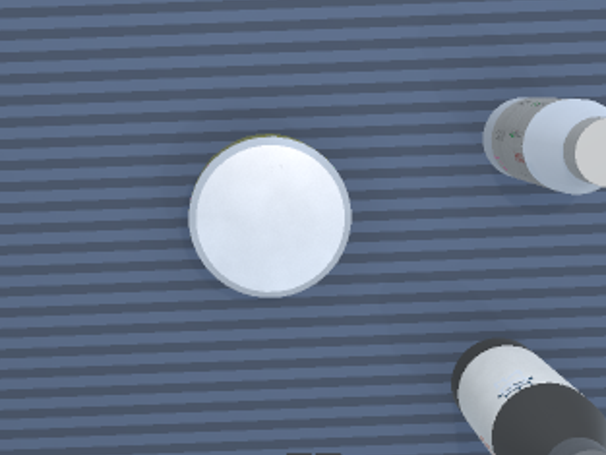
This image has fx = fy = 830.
(1) Camera distance of the bottle @ 562,144? I need it in mm. Format: JSON
Solution: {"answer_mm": 382}
(2) Camera distance of the can @ 270,215? I need it in mm. Format: JSON
Solution: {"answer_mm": 431}
(3) Camera distance of point 424,70? I need it in mm. Format: JSON
Solution: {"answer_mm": 461}
(4) Camera distance of point 589,115? I need it in mm. Format: JSON
Solution: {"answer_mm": 383}
(5) Camera distance of point 533,440? I need it in mm. Format: JSON
Solution: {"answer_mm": 395}
